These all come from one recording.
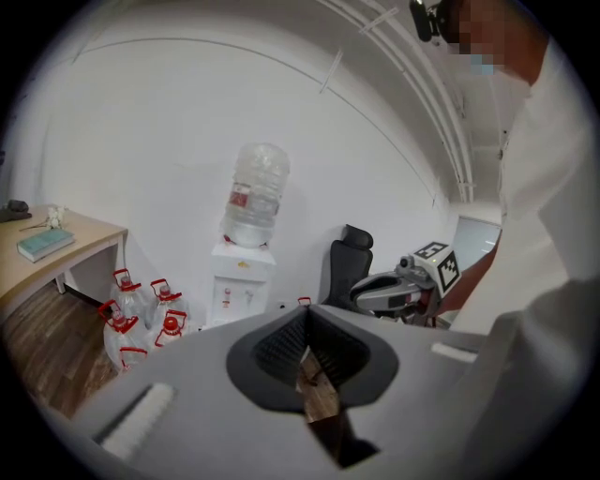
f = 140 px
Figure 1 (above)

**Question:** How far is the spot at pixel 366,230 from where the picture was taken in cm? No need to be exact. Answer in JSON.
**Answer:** {"answer_cm": 124}

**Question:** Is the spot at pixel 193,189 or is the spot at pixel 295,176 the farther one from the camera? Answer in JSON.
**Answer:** {"answer": "spot at pixel 295,176"}

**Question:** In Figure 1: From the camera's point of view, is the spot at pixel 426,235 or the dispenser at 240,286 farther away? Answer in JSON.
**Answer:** {"answer": "spot at pixel 426,235"}

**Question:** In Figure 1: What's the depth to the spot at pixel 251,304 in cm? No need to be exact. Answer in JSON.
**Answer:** {"answer_cm": 67}

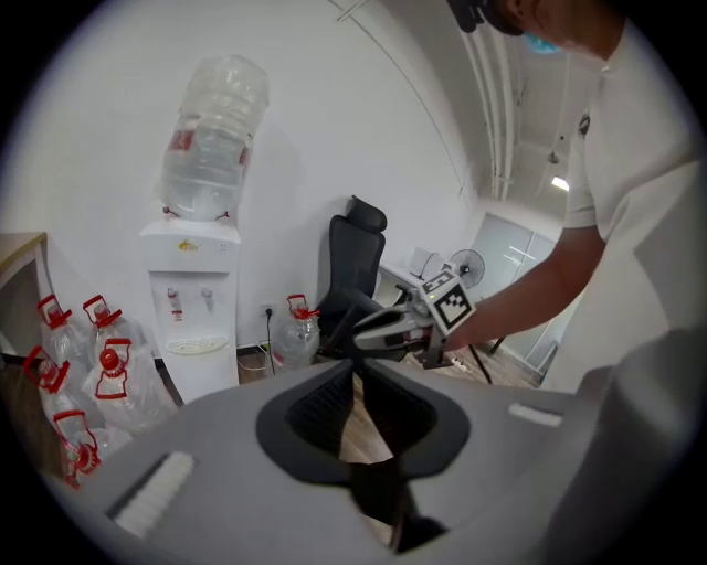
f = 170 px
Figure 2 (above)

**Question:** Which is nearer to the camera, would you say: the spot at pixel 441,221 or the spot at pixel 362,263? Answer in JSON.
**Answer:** {"answer": "spot at pixel 362,263"}

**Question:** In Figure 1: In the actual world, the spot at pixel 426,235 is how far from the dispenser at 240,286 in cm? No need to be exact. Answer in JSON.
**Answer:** {"answer_cm": 267}

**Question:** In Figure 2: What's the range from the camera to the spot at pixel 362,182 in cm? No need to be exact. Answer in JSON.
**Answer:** {"answer_cm": 94}

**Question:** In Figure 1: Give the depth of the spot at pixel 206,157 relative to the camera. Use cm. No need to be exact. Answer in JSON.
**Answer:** {"answer_cm": 65}

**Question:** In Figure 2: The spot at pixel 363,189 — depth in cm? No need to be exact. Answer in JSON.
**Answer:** {"answer_cm": 97}

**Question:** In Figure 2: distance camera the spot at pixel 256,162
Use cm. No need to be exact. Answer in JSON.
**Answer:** {"answer_cm": 55}

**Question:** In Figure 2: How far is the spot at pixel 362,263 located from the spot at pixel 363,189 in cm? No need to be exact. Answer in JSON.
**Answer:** {"answer_cm": 48}

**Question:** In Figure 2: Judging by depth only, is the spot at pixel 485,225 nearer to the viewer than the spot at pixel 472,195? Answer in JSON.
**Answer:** {"answer": false}

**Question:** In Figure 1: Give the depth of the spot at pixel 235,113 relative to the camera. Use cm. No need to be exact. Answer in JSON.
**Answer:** {"answer_cm": 65}

